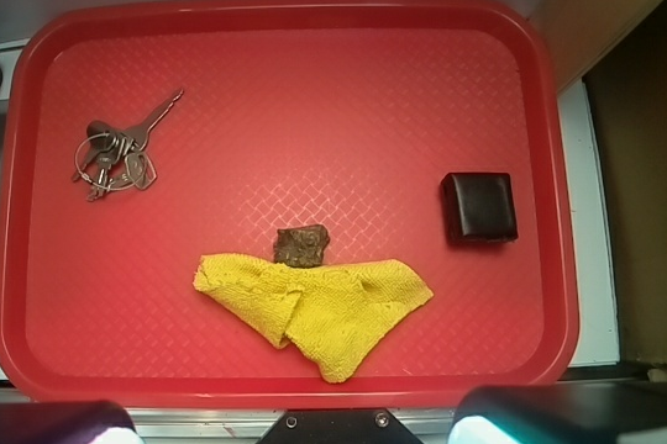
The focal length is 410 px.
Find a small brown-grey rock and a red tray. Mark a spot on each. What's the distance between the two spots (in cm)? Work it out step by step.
Small brown-grey rock: pixel (302, 246), depth ≈ 29.3 cm
Red tray: pixel (276, 15), depth ≈ 31.3 cm
Difference in the image plane ≈ 18.6 cm
Depth difference = 31.3 − 29.3 = 2.0 cm
Distance = √(difference in the image plane² + depth difference²) = √(18.6² + 2.0²) = 18.7 cm
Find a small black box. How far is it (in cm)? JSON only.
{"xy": [478, 206], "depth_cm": 28.4}
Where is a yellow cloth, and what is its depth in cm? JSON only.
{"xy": [319, 301], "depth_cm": 28.6}
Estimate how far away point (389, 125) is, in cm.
30.8
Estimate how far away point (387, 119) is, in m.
0.31
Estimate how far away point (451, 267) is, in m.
0.30
